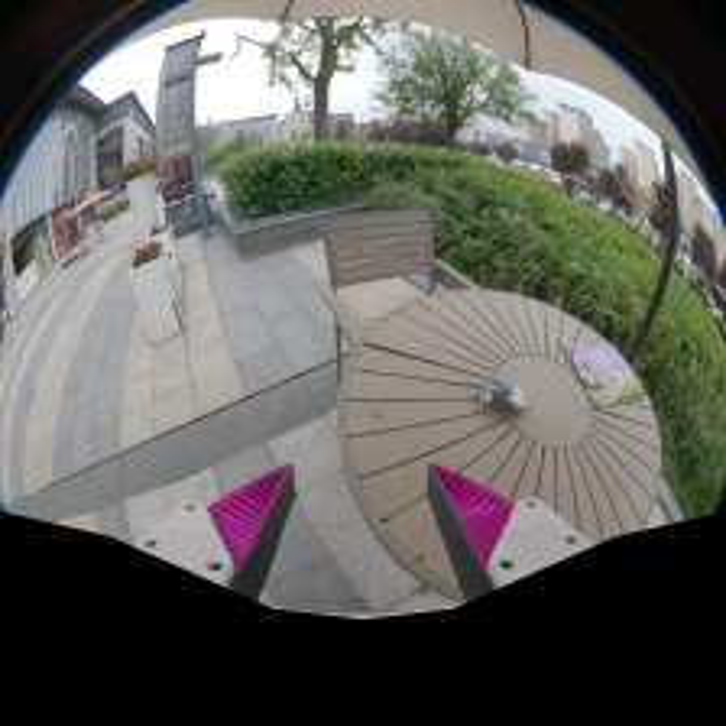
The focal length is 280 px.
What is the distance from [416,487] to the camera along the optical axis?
385 millimetres

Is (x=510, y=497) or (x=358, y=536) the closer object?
(x=510, y=497)

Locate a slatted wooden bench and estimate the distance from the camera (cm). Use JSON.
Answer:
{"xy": [377, 247], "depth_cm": 113.7}

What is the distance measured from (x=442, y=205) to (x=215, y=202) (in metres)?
3.918

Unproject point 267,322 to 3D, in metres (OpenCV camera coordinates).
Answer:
(-0.730, -0.301, 2.060)

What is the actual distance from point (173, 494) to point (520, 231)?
2920 mm

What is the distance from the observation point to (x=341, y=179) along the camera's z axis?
307.7cm

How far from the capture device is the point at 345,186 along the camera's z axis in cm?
319.6

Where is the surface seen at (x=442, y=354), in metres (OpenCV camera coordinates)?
(0.170, -0.015, 0.595)

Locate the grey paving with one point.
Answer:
(98, 380)

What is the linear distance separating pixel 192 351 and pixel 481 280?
7.817 feet

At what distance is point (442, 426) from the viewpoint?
1.527ft

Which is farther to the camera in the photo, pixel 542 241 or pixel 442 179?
pixel 442 179

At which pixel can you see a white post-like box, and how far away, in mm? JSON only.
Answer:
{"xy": [157, 286], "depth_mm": 1633}

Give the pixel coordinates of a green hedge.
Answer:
(520, 202)

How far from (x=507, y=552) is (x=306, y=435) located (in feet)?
4.723

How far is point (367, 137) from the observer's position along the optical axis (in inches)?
170.41

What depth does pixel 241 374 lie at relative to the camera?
1.680 m

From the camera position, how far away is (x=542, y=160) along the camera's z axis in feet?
11.995

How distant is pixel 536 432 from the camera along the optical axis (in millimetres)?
443

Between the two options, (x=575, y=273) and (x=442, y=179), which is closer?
(x=575, y=273)
